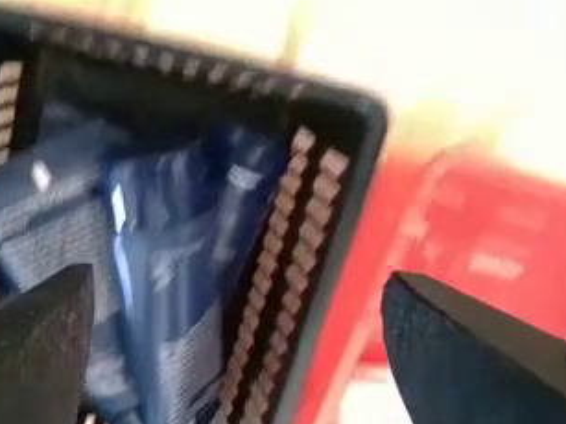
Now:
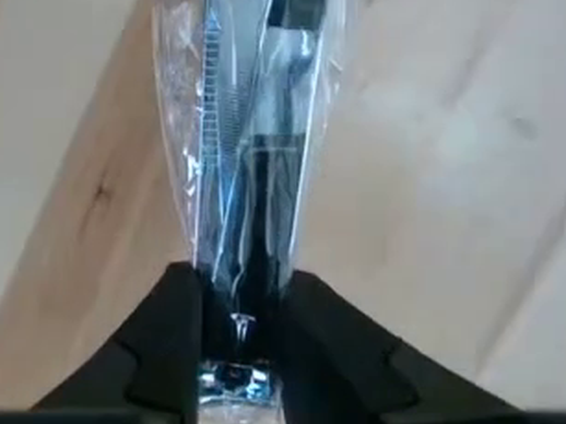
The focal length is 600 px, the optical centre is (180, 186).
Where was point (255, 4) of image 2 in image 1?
out of view
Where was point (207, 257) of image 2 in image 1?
moved
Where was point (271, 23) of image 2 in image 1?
out of view
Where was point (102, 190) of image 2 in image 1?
out of view
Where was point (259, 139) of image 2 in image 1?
out of view
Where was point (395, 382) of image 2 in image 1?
on the gripper
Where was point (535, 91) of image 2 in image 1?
out of view
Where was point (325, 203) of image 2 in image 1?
out of view
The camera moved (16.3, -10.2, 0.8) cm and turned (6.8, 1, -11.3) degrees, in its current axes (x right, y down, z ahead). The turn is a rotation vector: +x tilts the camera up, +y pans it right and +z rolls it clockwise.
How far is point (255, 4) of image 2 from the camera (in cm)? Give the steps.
Match in image 1: out of view, so can't triangulate
Depth by eye ≈ 9.7 cm
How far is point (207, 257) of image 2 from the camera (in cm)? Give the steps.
Match in image 1: it moved, so can't triangulate
Depth by eye ≈ 10.0 cm
